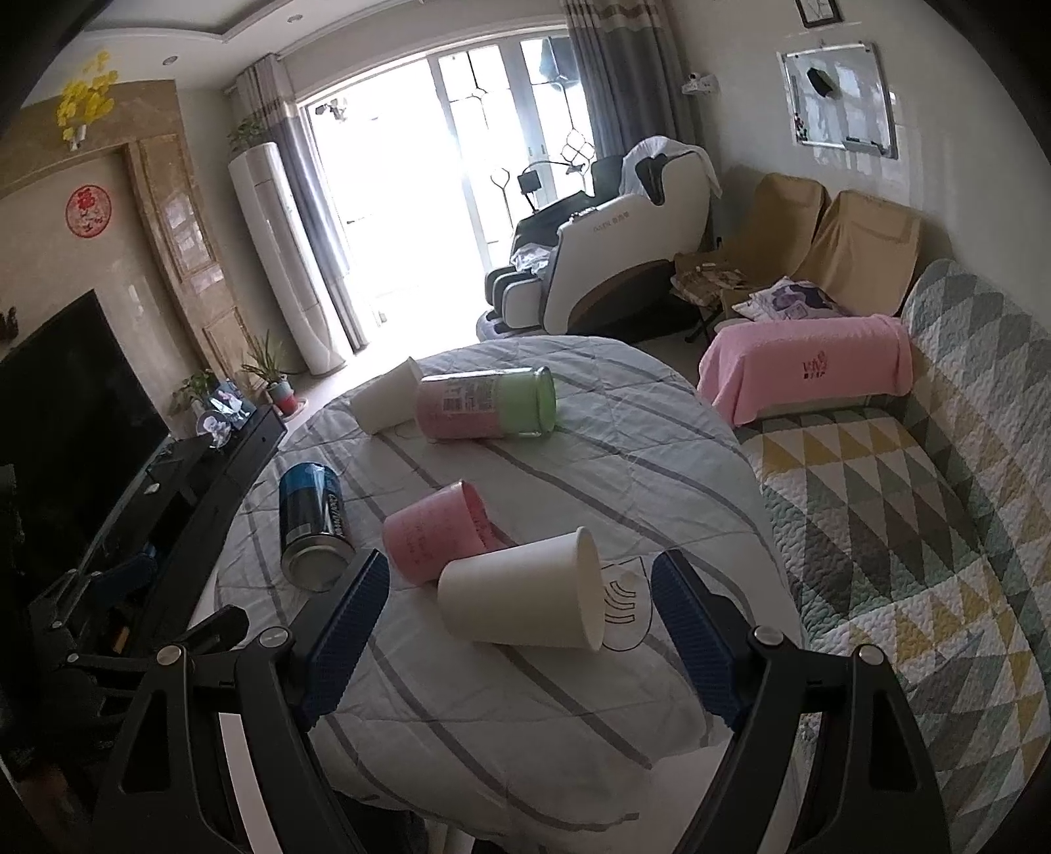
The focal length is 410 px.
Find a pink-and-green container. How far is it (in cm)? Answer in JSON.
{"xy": [487, 404], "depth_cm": 37.1}
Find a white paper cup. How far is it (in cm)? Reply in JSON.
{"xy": [538, 594], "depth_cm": 19.6}
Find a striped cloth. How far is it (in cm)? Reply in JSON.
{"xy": [527, 748], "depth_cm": 18.3}
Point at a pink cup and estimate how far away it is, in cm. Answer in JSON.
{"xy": [443, 529], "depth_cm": 26.2}
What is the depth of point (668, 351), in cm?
183.7
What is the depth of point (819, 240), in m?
1.040
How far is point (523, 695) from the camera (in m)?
0.208
